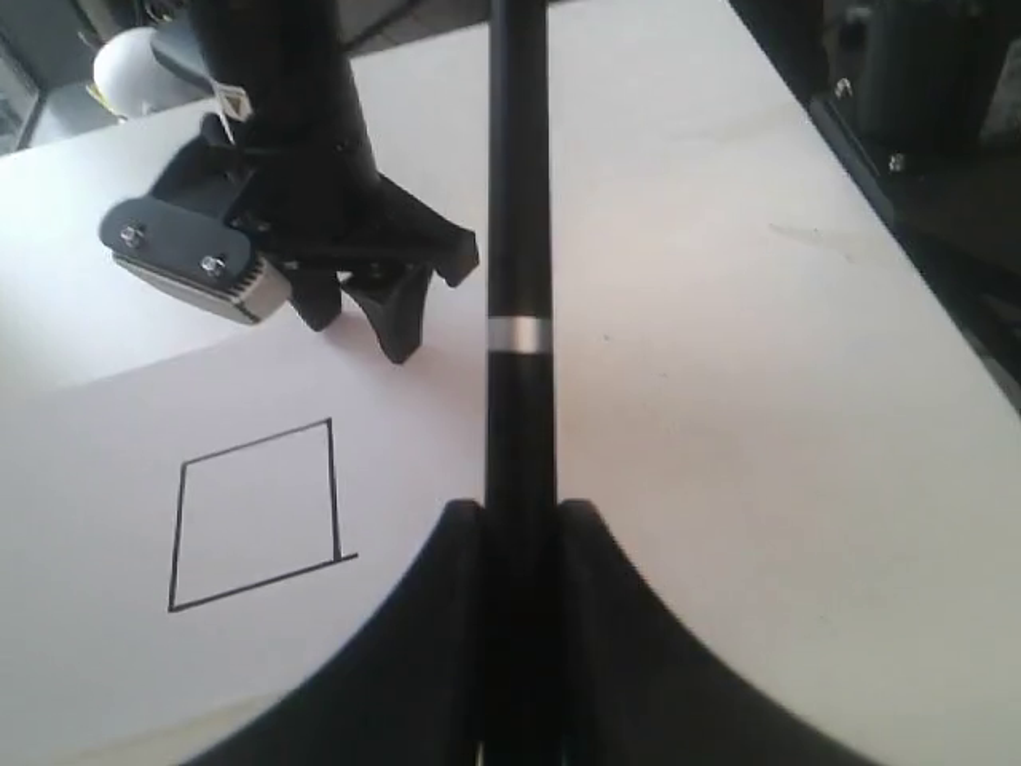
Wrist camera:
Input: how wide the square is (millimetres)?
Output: 85
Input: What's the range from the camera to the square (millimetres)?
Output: 385
